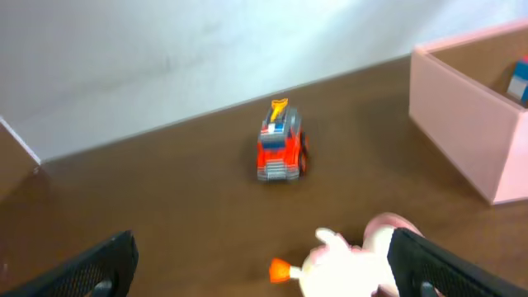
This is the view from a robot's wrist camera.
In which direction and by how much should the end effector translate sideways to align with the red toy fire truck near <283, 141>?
2.3 centimeters to the right to line up with the red toy fire truck near <283, 141>.
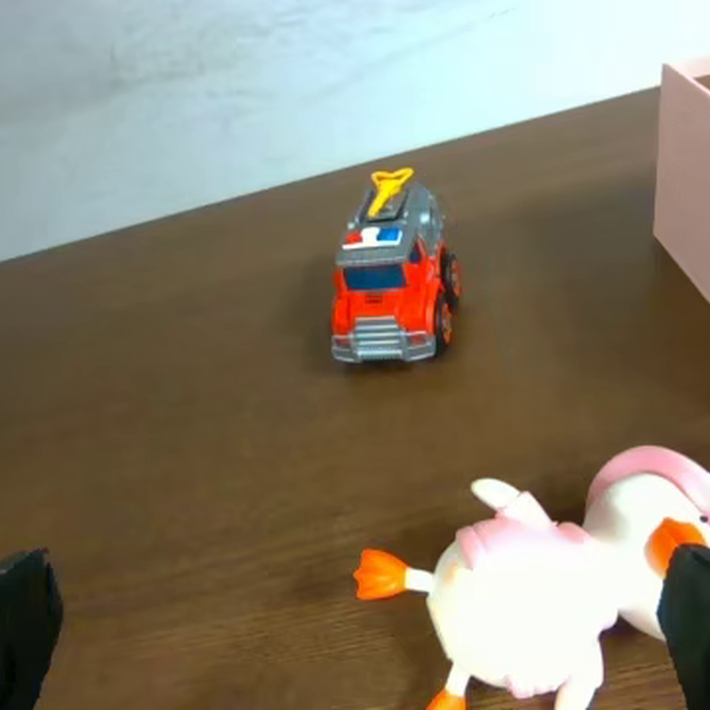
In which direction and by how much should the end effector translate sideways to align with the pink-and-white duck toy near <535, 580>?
5.2 centimeters to the right to line up with the pink-and-white duck toy near <535, 580>.
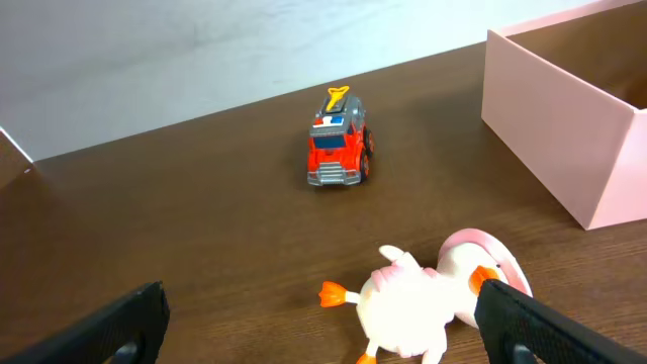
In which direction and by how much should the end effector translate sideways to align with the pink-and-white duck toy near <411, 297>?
5.2 centimeters to the right to line up with the pink-and-white duck toy near <411, 297>.
